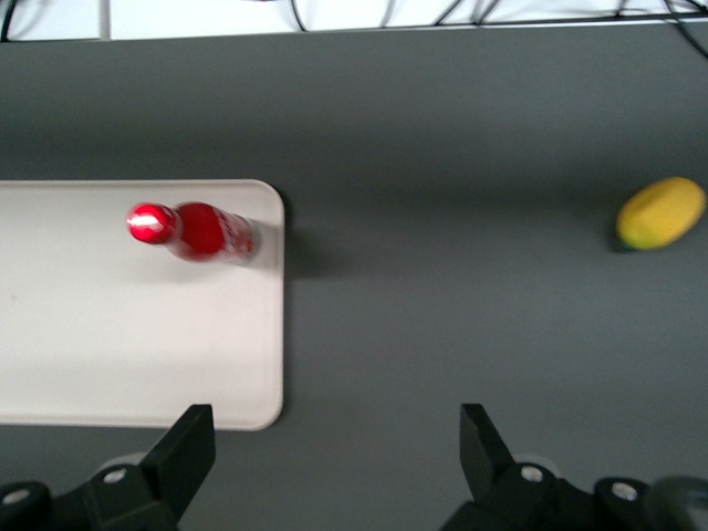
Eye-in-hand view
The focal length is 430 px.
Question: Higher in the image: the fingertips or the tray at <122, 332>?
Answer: The tray at <122, 332> is higher in the image.

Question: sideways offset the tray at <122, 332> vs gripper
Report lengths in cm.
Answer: To line the gripper up with the tray at <122, 332>, it needs to move 25.5 cm left.

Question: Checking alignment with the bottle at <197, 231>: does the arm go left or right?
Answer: To reach the bottle at <197, 231>, the hand has to go left.

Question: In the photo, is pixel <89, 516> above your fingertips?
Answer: No.

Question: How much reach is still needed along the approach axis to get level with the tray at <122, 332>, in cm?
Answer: Along where the gripper points, the separation between its tips and the tray at <122, 332> is 30.8 cm.

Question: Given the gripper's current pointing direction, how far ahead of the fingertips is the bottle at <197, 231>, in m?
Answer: Moving straight along its axis, the tool tip reaches the level of the bottle at <197, 231> after 0.182 m.

